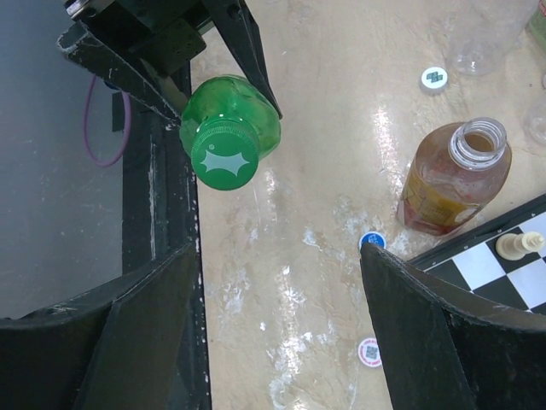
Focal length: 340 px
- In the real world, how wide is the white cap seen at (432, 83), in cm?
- 2.9 centimeters.
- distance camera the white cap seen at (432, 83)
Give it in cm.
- 38.9 centimeters.
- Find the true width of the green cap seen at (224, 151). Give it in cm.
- 2.8 centimeters.
